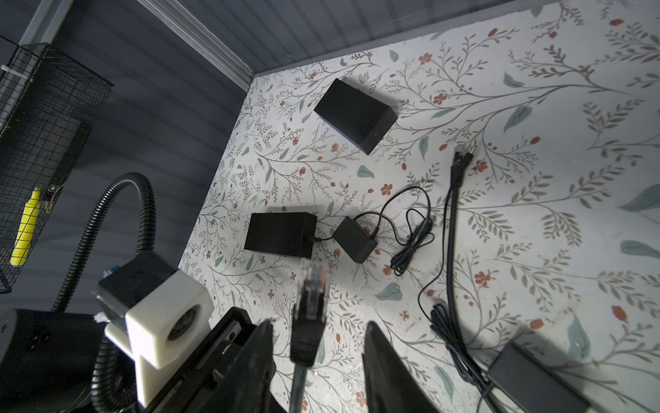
If both sat the same distance from one lamp, which of the power adapter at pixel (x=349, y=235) or the black box at pixel (x=361, y=116) would cast the smaller shadow? Answer in JSON.
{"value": "the power adapter"}
If a robot planned a grasp for the black box at pixel (x=361, y=116) assuming it was the size of the power adapter, would it overestimate or underestimate the object's width? Answer in JSON.
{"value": "underestimate"}
